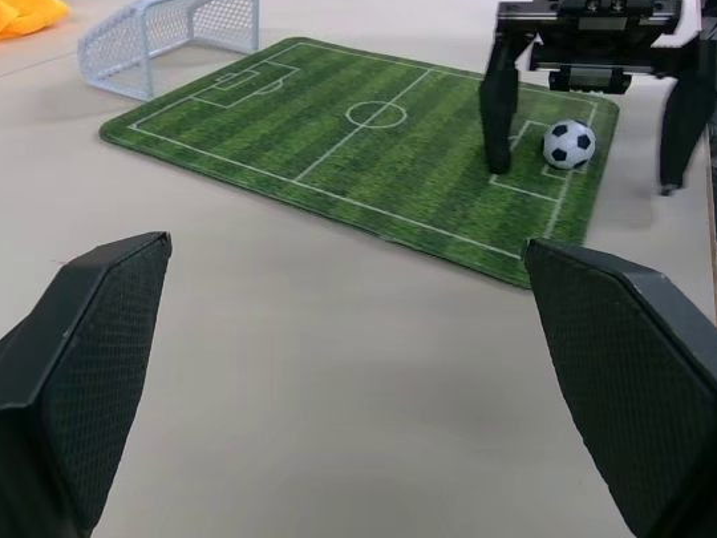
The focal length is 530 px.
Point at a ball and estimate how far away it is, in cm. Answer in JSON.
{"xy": [568, 140], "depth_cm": 23.7}
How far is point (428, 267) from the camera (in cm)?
18.8
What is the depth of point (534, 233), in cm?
20.2
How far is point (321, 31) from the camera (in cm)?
41.1
